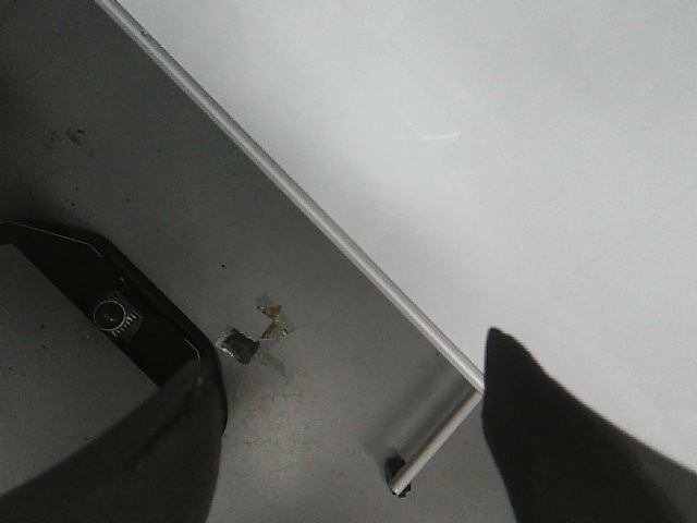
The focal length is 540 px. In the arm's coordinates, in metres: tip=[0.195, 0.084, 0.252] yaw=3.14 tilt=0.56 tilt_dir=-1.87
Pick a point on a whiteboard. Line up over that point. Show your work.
Whiteboard: at (490, 131)
Where the gripper would land: (267, 349)
Error right in the image: about 0.118 m
Error up in the image: about 0.136 m
Image right, in the arm's axes = (cos(yaw), sin(yaw)) = (cos(3.14), sin(3.14)) = (-1.000, 0.002)
Image up, in the arm's axes = (-sin(yaw), cos(yaw)) = (-0.002, -1.000)
Move = error right * image right + error up * image up = 0.118 * (-1.000, 0.002) + 0.136 * (-0.002, -1.000) = (-0.118, -0.136) m
Goal = tip + move = (0.195, 0.084) + (-0.118, -0.136) = (0.077, -0.052) m
Distance to move = sqrt((-0.118)^2 + (-0.136)^2) = 0.180 m
Already lined up (within 0.02 m)? 0.180 >= 0.02, so no
